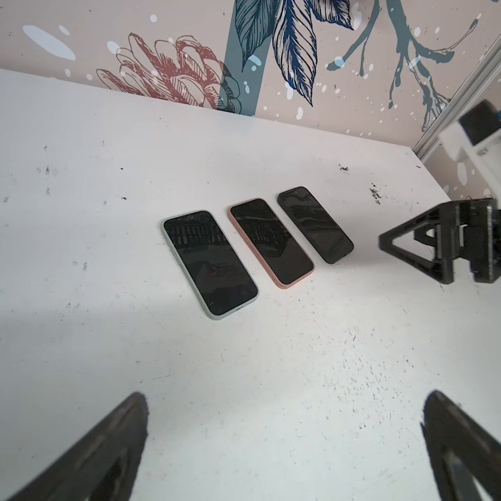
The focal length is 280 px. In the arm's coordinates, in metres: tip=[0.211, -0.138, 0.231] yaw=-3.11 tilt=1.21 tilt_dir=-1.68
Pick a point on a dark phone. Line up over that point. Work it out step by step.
Dark phone: pixel (273, 244)
Spot straight below the gripper: (191, 471)
Offset right in the picture ~ 0.067 m
Offset up in the picture ~ 0.258 m
Picture right, in the arm's axes = (cos(yaw), sin(yaw)) = (cos(-3.11), sin(-3.11)) = (-1.000, -0.032)
Picture up, in the arm's axes = (-sin(yaw), cos(yaw)) = (0.032, -1.000)
Move = offset right * picture right + offset up * picture up = 0.067 * (-1.000, -0.032) + 0.258 * (0.032, -1.000) = (-0.059, -0.260) m
Goal = tip + move = (0.211, -0.138) + (-0.059, -0.260) = (0.152, -0.398) m
Length of the move = sqrt((-0.059)**2 + (-0.260)**2) = 0.267 m
Lined up to begin with (within 0.02 m)? 0.267 >= 0.02, so no
